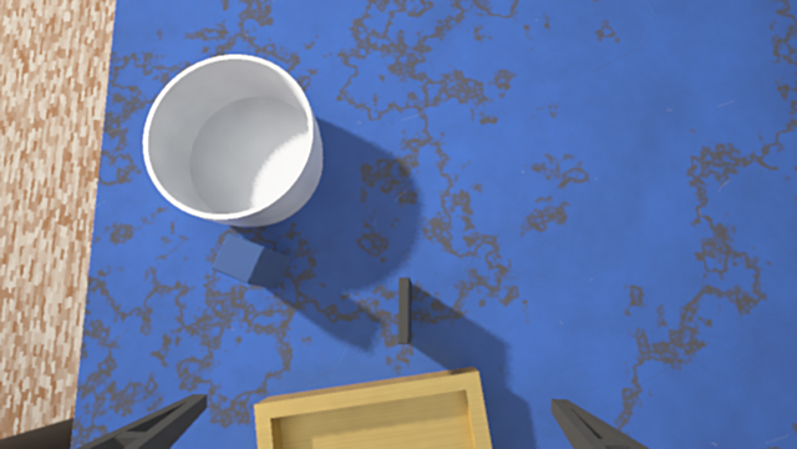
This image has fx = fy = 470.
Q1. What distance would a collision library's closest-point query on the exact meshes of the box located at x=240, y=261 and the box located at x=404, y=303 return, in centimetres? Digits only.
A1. 7.8

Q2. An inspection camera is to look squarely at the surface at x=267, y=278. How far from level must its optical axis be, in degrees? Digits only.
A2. 0

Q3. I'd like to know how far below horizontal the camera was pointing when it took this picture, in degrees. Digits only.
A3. 79

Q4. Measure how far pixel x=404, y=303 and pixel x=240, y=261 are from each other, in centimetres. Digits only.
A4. 9.6

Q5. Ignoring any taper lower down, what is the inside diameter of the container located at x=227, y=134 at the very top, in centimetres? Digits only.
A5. 9.9

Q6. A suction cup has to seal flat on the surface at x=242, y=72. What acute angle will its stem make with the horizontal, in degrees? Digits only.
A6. 3

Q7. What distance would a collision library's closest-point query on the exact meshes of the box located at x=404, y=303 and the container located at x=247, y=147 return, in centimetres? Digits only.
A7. 8.2

